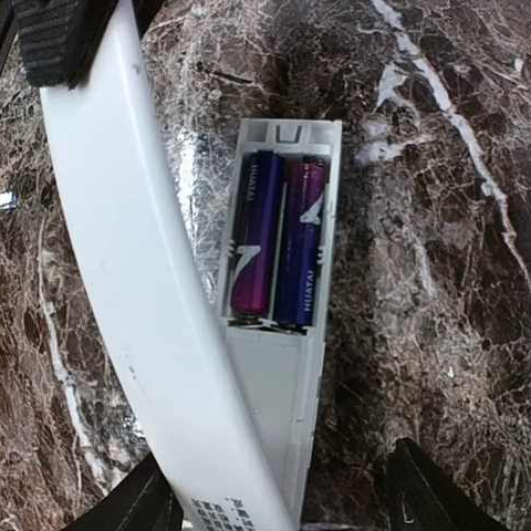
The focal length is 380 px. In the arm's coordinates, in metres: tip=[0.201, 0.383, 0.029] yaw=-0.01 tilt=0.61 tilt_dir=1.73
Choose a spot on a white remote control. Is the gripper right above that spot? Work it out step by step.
White remote control: at (276, 398)
Where the gripper would land: (288, 459)
Offset right in the image: about -0.002 m
Offset up in the image: about 0.018 m
Image right, in the arm's axes = (cos(yaw), sin(yaw)) = (cos(-0.01), sin(-0.01)) = (1.000, -0.010)
Image up, in the arm's axes = (-sin(yaw), cos(yaw)) = (0.010, 1.000)
Move = offset right * image right + offset up * image up = -0.002 * (1.000, -0.010) + 0.018 * (0.010, 1.000) = (-0.002, 0.018) m
New position = tip + move = (0.201, 0.383) + (-0.002, 0.018) = (0.199, 0.401) m
Distance to move = sqrt((-0.002)^2 + 0.018^2) = 0.018 m
Lined up (within 0.02 m)? 0.018 < 0.02, so yes
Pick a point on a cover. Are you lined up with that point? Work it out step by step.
Cover: at (132, 277)
Where the gripper would land: (288, 459)
Offset right in the image: about -0.019 m
Offset up in the image: about 0.045 m
Image right, in the arm's axes = (cos(yaw), sin(yaw)) = (cos(-0.01), sin(-0.01)) = (1.000, -0.010)
Image up, in the arm's axes = (-sin(yaw), cos(yaw)) = (0.010, 1.000)
Move = offset right * image right + offset up * image up = -0.019 * (1.000, -0.010) + 0.045 * (0.010, 1.000) = (-0.019, 0.045) m
New position = tip + move = (0.201, 0.383) + (-0.019, 0.045) = (0.182, 0.428) m
Distance to move = sqrt((-0.019)^2 + 0.045^2) = 0.049 m
Lined up (within 0.02 m)? 0.049 >= 0.02, so no
